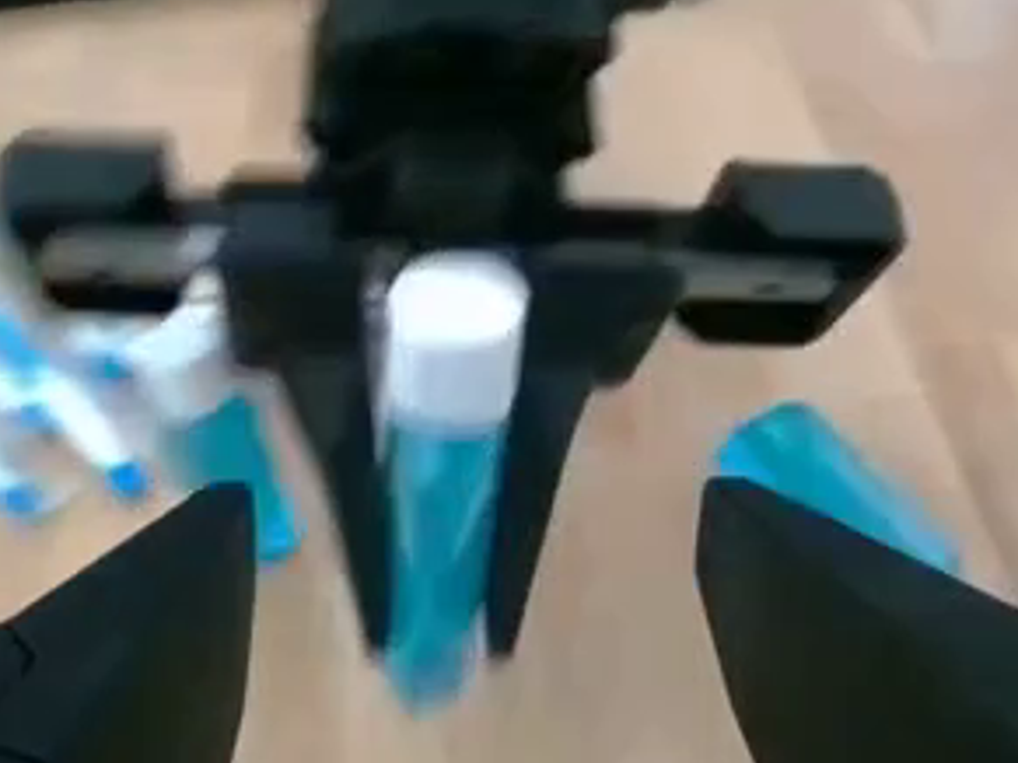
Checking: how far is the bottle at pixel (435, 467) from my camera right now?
Looks like 19.1 centimetres.
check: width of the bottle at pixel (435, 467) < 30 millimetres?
Yep.
